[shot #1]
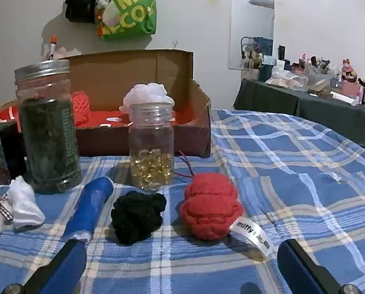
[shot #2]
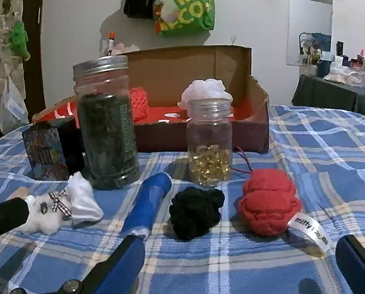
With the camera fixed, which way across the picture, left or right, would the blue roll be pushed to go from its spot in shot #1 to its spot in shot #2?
Right
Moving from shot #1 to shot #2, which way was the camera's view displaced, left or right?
Left
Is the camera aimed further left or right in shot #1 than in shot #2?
Right
